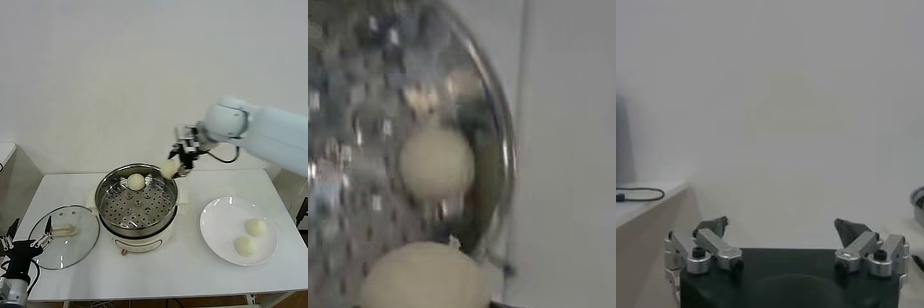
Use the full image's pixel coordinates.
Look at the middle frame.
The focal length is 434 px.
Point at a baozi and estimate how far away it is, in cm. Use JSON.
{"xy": [437, 161], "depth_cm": 40.1}
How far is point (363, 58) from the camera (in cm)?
42.2
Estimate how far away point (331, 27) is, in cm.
41.6
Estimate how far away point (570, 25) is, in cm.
65.7
